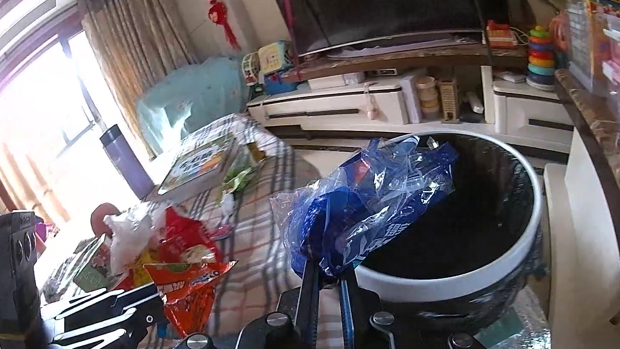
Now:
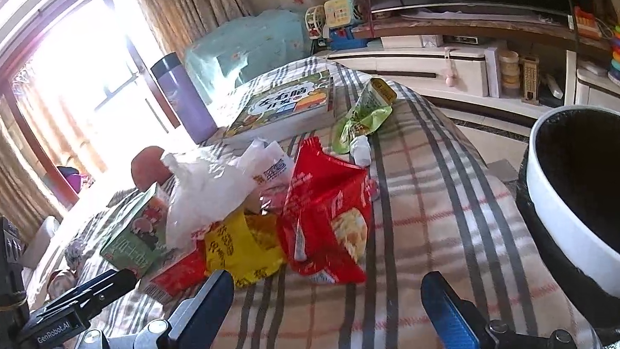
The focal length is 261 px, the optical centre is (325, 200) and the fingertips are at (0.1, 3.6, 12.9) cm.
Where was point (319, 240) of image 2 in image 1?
[171, 266]
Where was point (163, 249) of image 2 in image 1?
[111, 277]
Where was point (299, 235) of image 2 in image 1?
[163, 261]
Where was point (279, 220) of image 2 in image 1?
[162, 254]
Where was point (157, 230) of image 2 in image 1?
[106, 264]
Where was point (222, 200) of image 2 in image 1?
[139, 244]
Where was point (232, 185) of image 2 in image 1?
[143, 234]
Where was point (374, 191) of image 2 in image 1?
[225, 232]
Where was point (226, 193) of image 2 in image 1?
[140, 240]
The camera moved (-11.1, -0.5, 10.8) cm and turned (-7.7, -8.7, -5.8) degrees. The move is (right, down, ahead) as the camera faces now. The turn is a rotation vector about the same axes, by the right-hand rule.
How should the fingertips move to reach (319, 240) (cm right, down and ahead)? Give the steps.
Match in image 1: (171, 266)
Lens distortion: too large to triangulate
Depth: about 12.6 cm
Right of the camera = (x - centre x) * depth / focal length = (319 - 325) * 12.6 / 261 = -0.3 cm
Down from the camera = (y - centre y) * depth / focal length = (240 - 200) * 12.6 / 261 = 1.9 cm
Offset = (right, down, depth) - fingertips = (-0.3, 1.9, 12.6) - (0.1, 3.6, 12.9) = (-0.4, -1.7, -0.3) cm
Between the fingers? maybe
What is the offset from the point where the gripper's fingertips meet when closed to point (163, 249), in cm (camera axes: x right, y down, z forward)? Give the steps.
Match in image 1: (111, 277)
Lens distortion: too large to triangulate
Depth: about 19.7 cm
Right of the camera: about -14.4 cm
Down from the camera: about 4.3 cm
Offset = (right, down, depth) - fingertips = (-14.4, 4.3, 19.7) - (0.1, 3.6, 12.9) = (-14.5, 0.7, 6.8) cm
Between the fingers? no
